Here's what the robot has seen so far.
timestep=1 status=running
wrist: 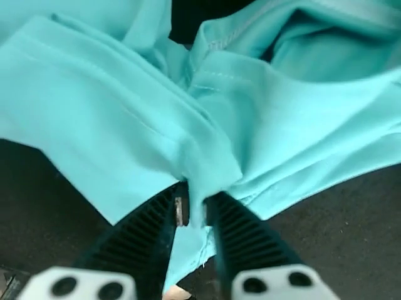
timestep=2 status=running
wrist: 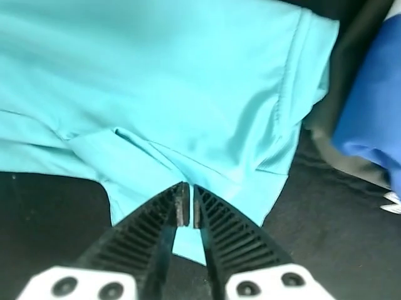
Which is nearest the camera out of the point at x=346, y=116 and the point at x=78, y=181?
Should be the point at x=346, y=116.

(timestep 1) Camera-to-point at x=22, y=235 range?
Looks like 23.8 cm.

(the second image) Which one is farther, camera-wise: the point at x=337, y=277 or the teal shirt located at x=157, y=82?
The farther one is the point at x=337, y=277.

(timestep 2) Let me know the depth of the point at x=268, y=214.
Maybe 24.2 cm.

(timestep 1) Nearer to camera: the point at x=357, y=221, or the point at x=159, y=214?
The point at x=159, y=214, I think.

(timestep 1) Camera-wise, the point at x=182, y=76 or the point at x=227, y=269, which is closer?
The point at x=227, y=269, by the look of it.

